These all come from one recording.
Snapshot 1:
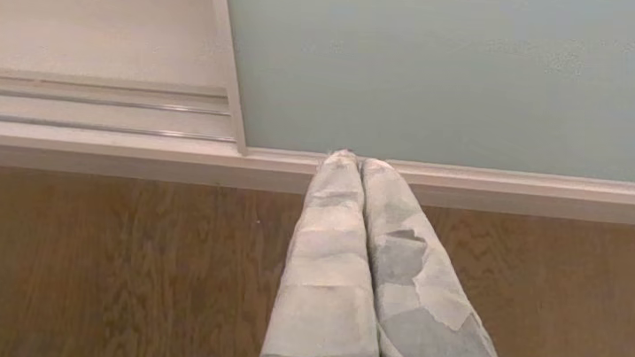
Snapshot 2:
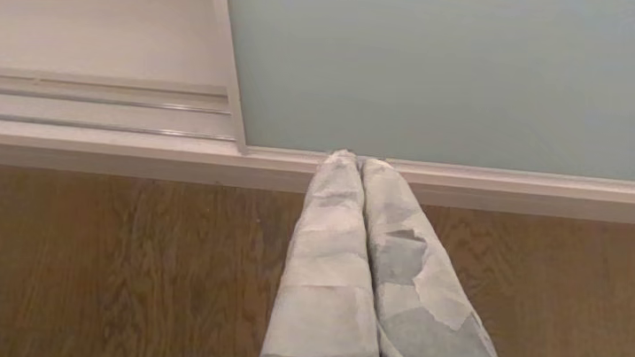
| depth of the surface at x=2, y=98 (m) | 0.78 |
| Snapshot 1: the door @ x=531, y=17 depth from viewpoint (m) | 0.51 |
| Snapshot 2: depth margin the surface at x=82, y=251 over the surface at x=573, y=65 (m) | 0.20 |
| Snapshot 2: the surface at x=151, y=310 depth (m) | 0.73 |
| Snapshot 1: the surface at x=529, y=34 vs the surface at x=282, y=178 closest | surface at x=529, y=34 |
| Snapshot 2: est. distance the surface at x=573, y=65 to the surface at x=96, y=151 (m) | 0.59 |
